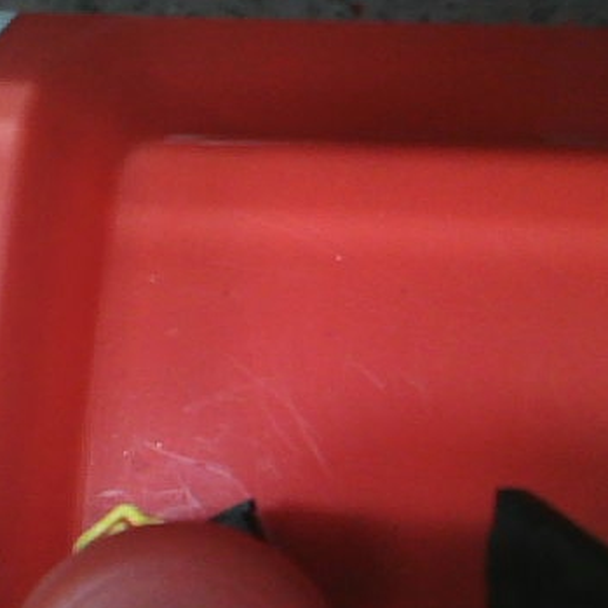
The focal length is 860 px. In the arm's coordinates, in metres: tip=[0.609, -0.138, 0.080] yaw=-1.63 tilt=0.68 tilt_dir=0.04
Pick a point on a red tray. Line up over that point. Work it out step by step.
Red tray: at (359, 279)
Spot straight below the gripper: (249, 569)
Gap right in the picture: about 0.021 m
Gap up in the picture: about 0.058 m
Picture right, in the arm's axes = (cos(yaw), sin(yaw)) = (cos(-1.63), sin(-1.63)) = (-0.059, -0.998)
Picture up, in the arm's axes = (-sin(yaw), cos(yaw)) = (0.998, -0.059)
Move = gap right * picture right + gap up * picture up = 0.021 * (-0.059, -0.998) + 0.058 * (0.998, -0.059) = (0.057, -0.024) m
Target = tip + move = (0.609, -0.138) + (0.057, -0.024) = (0.666, -0.162) m
Length of the move = sqrt(0.057^2 + (-0.024)^2) = 0.062 m
Lined up before the move (within 0.02 m)? 0.062 >= 0.02, so no
